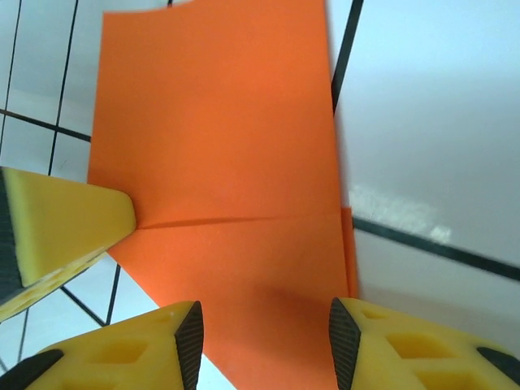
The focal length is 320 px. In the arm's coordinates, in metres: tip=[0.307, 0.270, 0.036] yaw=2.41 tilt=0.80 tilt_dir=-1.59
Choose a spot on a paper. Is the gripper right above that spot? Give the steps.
Paper: at (227, 162)
Where the gripper would land: (300, 303)
Gap right in the picture ≈ -0.029 m
Gap up in the picture ≈ 0.053 m
Picture right, in the arm's axes = (cos(yaw), sin(yaw)) = (cos(2.41), sin(2.41)) = (-0.744, 0.668)
Picture up, in the arm's axes = (-sin(yaw), cos(yaw)) = (-0.668, -0.744)
Move = gap right × picture right + gap up × picture up = -0.029 × (-0.744, 0.668) + 0.053 × (-0.668, -0.744) = (-0.014, -0.059) m
Goal = tip + move = (0.307, 0.270) + (-0.014, -0.059) = (0.293, 0.211) m
Length of the move = √((-0.014)² + (-0.059)²) = 0.061 m
Lined up (within 0.02 m)? 0.061 ≥ 0.02, so no
